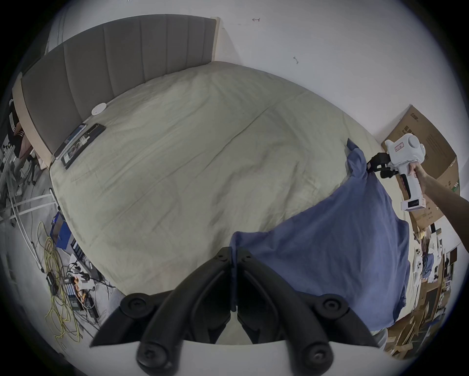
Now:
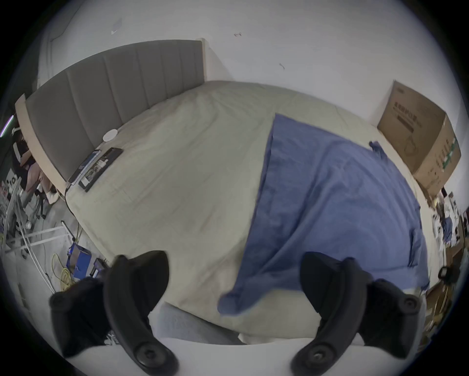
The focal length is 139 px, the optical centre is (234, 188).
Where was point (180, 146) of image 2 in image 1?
[157, 131]
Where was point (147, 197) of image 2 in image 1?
[113, 184]
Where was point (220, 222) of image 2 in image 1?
[173, 224]
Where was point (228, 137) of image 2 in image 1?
[210, 127]
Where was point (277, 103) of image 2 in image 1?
[279, 97]
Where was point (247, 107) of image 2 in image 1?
[244, 95]
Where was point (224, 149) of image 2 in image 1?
[200, 141]
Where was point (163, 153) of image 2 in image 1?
[139, 136]
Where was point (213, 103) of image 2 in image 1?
[209, 86]
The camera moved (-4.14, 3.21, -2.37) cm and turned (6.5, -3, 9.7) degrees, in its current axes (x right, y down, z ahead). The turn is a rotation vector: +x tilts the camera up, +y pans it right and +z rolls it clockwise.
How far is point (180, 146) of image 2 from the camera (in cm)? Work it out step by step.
In image 1: (157, 131)
Lens distortion: too large to triangulate
Depth by eye ~ 29.4 cm
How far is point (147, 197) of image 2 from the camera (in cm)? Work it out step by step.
In image 1: (113, 184)
Lens distortion: too large to triangulate
Depth by eye ~ 21.0 cm
